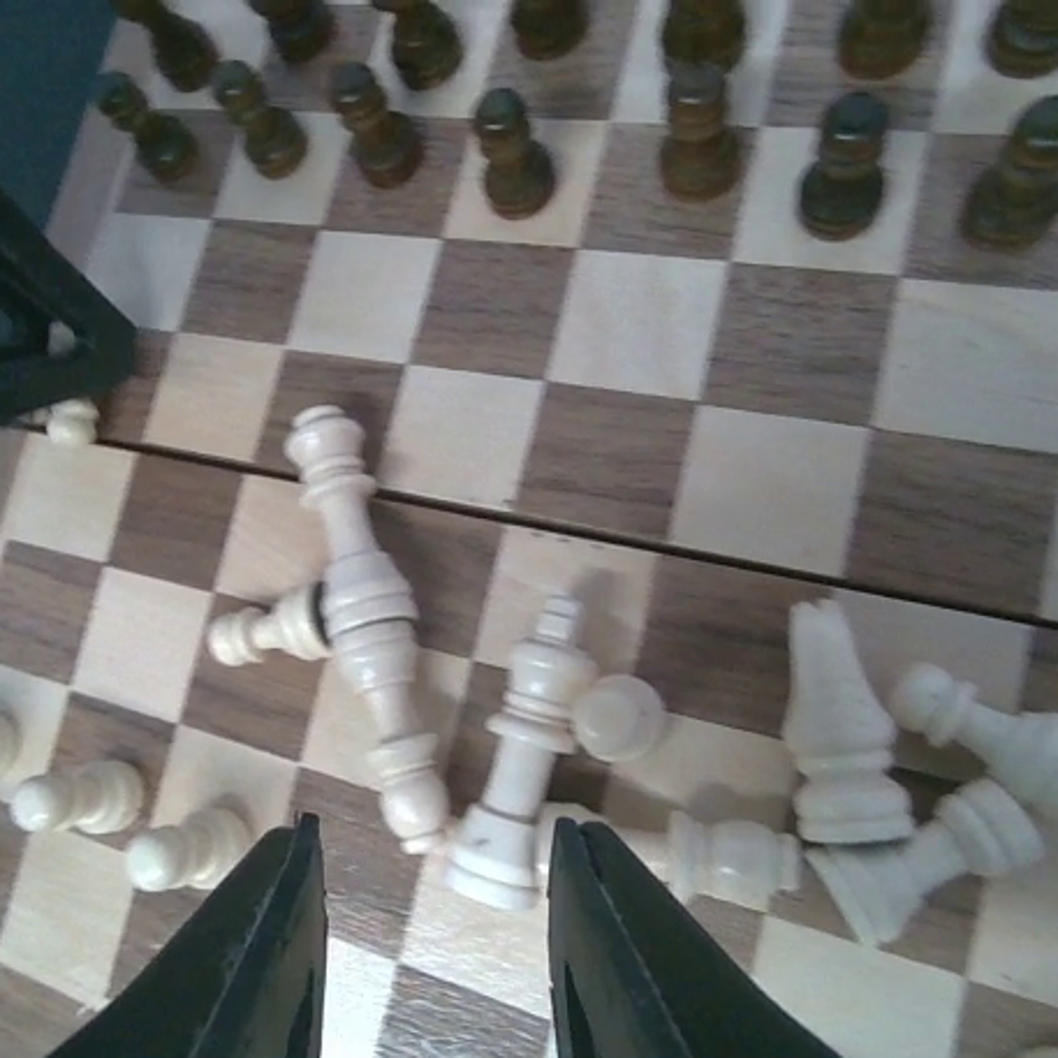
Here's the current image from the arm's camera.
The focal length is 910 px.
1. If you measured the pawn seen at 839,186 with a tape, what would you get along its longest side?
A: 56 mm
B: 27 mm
B
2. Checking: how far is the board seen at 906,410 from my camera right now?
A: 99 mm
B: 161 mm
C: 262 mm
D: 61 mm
B
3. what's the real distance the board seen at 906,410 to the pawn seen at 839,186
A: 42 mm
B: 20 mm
A
